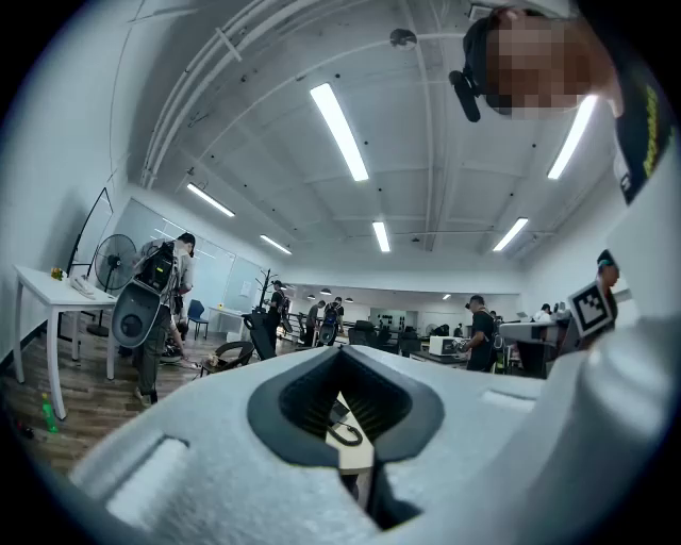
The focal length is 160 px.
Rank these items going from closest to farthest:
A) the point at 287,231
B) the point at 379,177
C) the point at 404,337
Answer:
the point at 379,177 → the point at 404,337 → the point at 287,231

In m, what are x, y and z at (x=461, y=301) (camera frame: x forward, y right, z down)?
(5.118, 4.475, 1.173)

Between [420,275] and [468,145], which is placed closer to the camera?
[468,145]

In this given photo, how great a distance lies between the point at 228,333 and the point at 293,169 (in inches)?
156.90

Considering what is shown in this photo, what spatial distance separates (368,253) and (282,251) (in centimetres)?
338.3

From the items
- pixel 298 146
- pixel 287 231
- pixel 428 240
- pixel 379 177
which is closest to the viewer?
pixel 298 146

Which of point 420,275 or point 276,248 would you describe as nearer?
point 420,275

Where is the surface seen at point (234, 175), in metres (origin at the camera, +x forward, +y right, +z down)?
(3.042, -2.494, -2.239)

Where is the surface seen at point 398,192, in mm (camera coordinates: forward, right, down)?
(3010, 1181, -1611)

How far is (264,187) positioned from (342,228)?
241.9cm

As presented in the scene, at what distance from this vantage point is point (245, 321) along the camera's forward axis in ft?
4.47

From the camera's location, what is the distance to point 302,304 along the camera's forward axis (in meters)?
6.19

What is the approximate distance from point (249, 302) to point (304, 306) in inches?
82.49

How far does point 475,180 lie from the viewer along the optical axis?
210.5 centimetres

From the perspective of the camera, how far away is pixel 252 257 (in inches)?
195.52

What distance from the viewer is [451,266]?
13.746ft

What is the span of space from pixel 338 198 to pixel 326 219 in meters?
0.95

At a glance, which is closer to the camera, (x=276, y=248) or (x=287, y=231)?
(x=287, y=231)

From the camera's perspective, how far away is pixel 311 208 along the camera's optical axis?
402.9 centimetres

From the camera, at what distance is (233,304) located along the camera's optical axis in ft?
14.18

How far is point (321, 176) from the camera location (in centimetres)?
294.8

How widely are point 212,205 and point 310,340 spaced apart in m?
4.54

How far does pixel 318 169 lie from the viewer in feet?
9.31
